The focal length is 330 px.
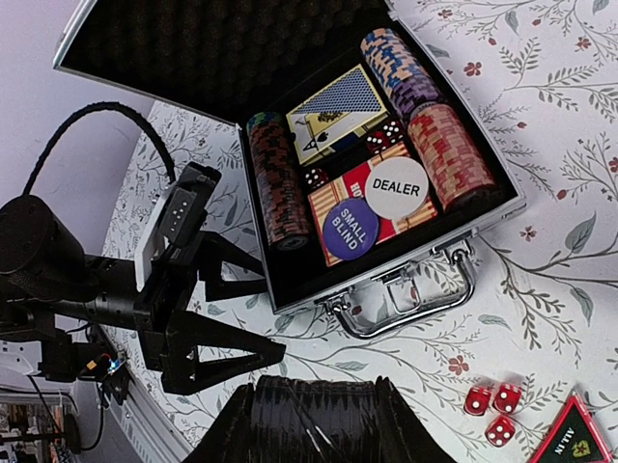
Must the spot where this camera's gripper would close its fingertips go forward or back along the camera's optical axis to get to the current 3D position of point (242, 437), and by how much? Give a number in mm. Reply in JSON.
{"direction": "back", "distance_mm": 25}

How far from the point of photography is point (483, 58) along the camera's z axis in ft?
0.759

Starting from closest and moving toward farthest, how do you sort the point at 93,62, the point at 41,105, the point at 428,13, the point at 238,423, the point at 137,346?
the point at 238,423
the point at 93,62
the point at 428,13
the point at 137,346
the point at 41,105

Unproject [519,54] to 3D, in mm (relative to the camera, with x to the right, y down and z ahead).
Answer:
(176, -148, 212)

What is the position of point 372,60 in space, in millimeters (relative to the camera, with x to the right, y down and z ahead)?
(51, -139, 243)

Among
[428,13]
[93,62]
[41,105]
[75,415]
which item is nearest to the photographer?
[93,62]

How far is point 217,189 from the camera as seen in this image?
0.393 m

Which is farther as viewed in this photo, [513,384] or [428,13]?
[428,13]

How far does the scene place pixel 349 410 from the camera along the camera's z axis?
0.076 m

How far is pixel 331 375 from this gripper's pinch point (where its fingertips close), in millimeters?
173

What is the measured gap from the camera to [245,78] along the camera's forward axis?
0.276 m

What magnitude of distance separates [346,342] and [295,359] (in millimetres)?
53

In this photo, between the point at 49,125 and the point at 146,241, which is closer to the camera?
the point at 146,241

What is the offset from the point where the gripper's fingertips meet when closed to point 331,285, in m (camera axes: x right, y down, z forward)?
(0.014, -0.013, 0.140)

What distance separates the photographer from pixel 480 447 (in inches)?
6.77

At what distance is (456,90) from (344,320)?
19.1 centimetres

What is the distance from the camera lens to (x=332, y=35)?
10.35 inches

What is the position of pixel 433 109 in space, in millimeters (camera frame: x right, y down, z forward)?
(83, -81, 202)

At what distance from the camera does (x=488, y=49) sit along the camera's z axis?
22.9 cm

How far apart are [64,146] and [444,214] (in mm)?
701

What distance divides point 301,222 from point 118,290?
152 millimetres

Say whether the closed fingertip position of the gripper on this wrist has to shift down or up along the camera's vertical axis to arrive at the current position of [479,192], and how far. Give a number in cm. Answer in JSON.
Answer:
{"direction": "up", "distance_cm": 7.4}

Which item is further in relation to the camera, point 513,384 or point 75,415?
point 75,415

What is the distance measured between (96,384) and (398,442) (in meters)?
0.701

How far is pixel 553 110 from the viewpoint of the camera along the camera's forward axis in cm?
19.1

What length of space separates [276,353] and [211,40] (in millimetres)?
241

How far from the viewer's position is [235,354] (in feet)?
1.042
